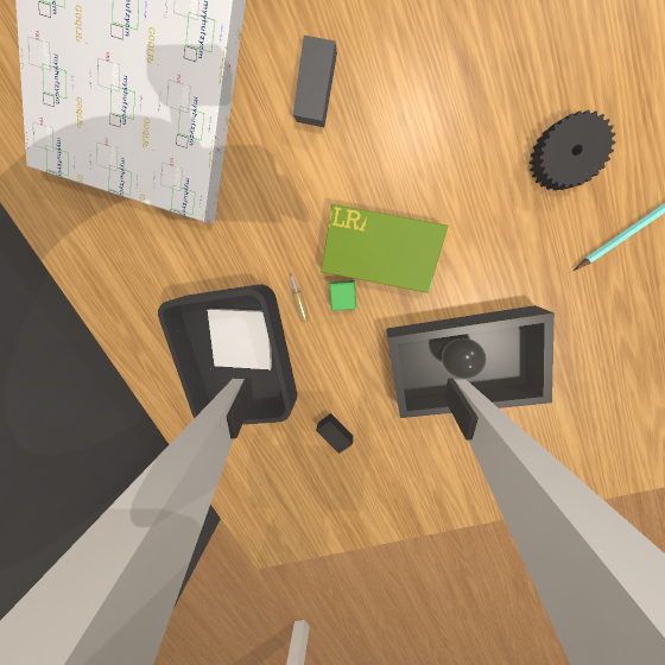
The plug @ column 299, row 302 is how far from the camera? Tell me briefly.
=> About 29.4 cm from the camera.
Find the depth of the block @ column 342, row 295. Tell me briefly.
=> About 27.9 cm.
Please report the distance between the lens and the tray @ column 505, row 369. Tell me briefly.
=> 29.9 cm or so.
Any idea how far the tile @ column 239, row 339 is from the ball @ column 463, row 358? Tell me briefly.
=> Around 23.2 cm.
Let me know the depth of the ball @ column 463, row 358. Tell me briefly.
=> 26.1 cm, roughly.
